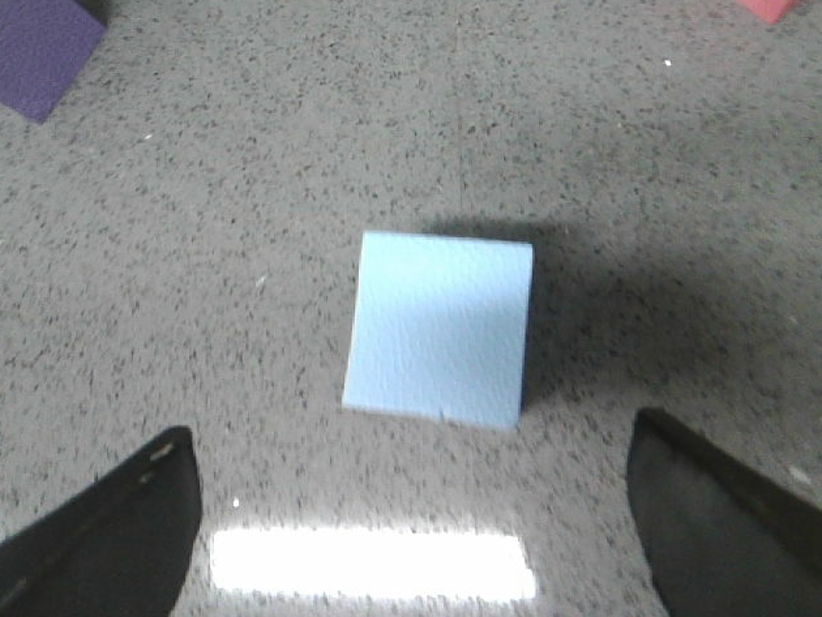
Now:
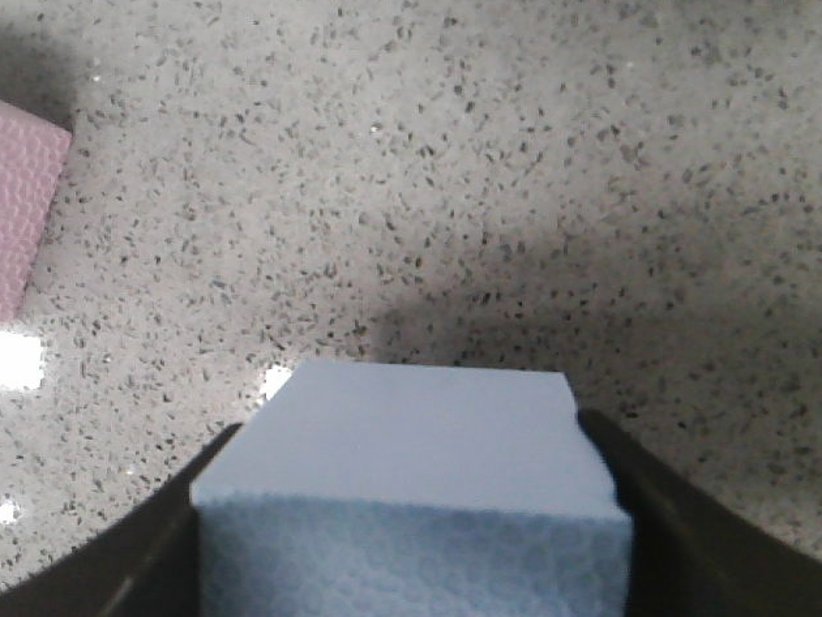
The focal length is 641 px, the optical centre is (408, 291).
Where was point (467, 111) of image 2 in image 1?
[42, 227]
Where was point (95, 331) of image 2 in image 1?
out of view
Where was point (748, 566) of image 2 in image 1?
on the gripper
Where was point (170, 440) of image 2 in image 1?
out of view
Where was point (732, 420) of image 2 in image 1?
[166, 362]
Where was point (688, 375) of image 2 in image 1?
[145, 343]
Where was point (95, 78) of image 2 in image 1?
out of view
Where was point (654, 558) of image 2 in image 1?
on the gripper
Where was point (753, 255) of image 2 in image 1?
[169, 279]
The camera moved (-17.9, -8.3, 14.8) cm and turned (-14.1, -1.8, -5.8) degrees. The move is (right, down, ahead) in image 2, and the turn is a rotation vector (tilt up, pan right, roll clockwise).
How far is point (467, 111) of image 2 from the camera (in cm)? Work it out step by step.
Same point in image 1: (42, 227)
Lens distortion: small
Without the rotation = (42, 227) rotated by (14.1, 1.8, 5.8) degrees = (63, 25)
Parallax in x = 63 - 467 = -404 px
Pixels from centre = 63 - 408 = -345 px
Depth = (focal length * move right - pixels from centre * move ahead) / parallax = (641 * (-17.9) - (-345) * 14.8) / (-404) = (-11473.9 - (-5106)) / (-404) = -6367.9 / (-404) = 15.8 cm
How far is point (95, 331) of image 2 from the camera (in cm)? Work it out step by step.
Same point in image 1: out of view, so can't triangulate
Estimated depth: about 18.8 cm
